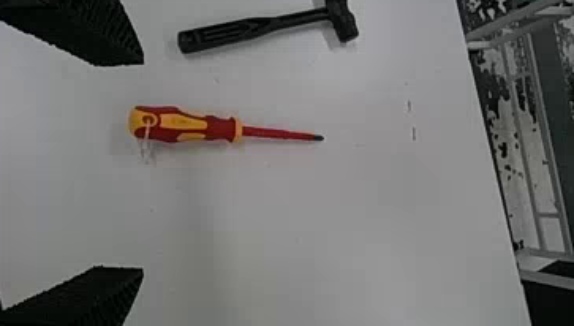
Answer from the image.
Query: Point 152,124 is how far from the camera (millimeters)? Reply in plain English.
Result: About 284 mm.
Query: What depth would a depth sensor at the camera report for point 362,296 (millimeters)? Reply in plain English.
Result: 395 mm or so.
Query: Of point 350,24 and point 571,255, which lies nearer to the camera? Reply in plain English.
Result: Closer: point 350,24
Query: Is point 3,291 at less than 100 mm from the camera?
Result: no
